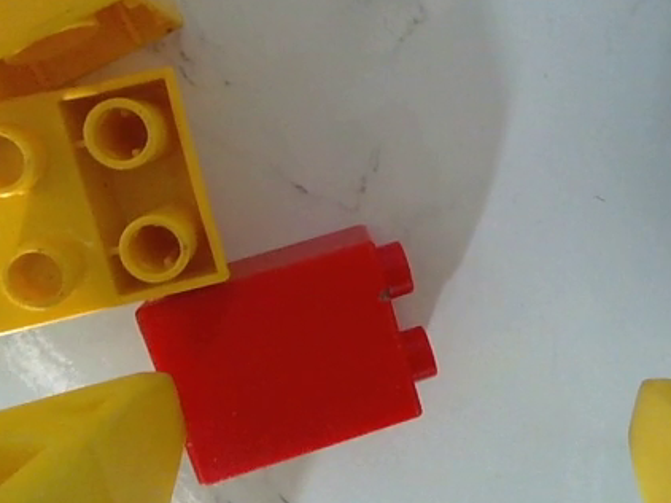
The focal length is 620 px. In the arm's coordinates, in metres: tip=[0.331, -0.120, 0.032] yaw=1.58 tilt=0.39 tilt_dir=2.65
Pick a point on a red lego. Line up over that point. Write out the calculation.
Red lego: pixel (291, 354)
Going straight down, the gripper lands at: (397, 388)
Error right in the image ~ -0.017 m
Error up in the image ~ 0.006 m
Image right, in the arm's axes = (cos(yaw), sin(yaw)) = (cos(1.58), sin(1.58)) = (-0.009, 1.000)
Image up, in the arm's axes = (-sin(yaw), cos(yaw)) = (-1.000, -0.009)
Move = error right * image right + error up * image up = -0.017 * (-0.009, 1.000) + 0.006 * (-1.000, -0.009) = (-0.006, -0.017) m
Goal = tip + move = (0.331, -0.120) + (-0.006, -0.017) = (0.325, -0.137) m
Distance to move = sqrt((-0.006)**2 + (-0.017)**2) = 0.018 m
Lined up already (within 0.02 m)? 0.018 < 0.02, so yes
